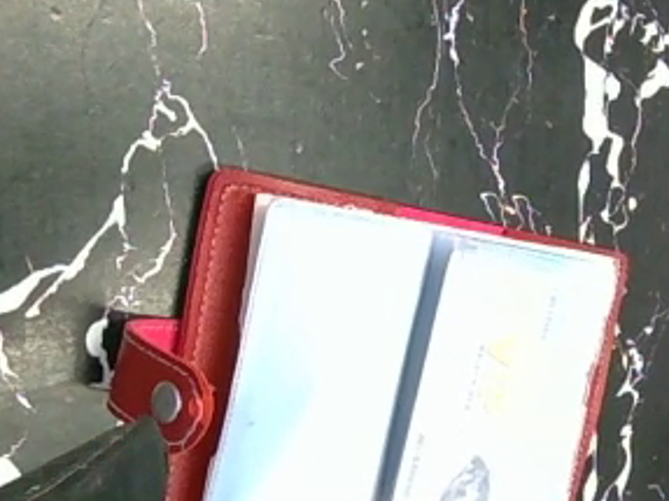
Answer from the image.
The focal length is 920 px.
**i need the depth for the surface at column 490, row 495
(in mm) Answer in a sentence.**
The range from the camera to the surface at column 490, row 495 is 296 mm.

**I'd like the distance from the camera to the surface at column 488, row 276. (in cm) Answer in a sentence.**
From where the picture was taken, the surface at column 488, row 276 is about 28.2 cm away.

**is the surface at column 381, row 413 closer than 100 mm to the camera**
No

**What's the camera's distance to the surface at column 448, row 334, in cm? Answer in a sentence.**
Seen from the camera, the surface at column 448, row 334 lies at a depth of 27.8 cm.

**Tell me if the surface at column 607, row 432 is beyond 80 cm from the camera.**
No

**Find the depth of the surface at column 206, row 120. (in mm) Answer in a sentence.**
Relative to the camera, the surface at column 206, row 120 sits at a depth of 243 mm.

